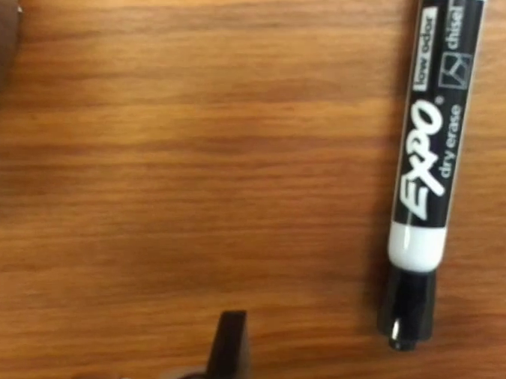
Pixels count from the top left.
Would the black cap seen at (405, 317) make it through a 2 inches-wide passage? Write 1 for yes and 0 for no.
1

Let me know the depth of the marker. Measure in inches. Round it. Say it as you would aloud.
Seven inches.

